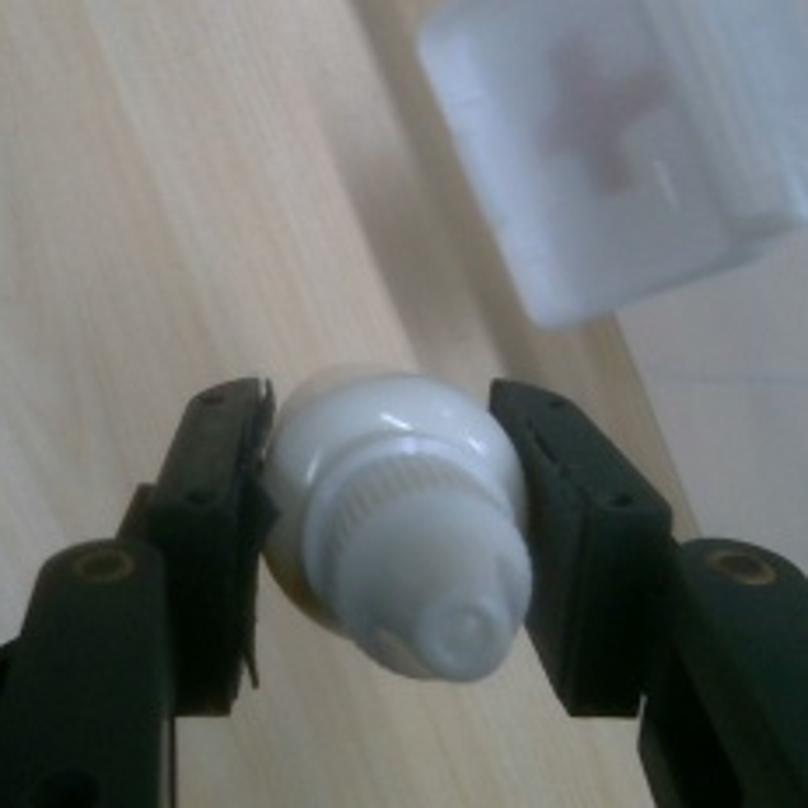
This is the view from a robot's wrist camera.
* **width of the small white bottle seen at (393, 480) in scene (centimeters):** 3
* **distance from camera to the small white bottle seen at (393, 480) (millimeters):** 78
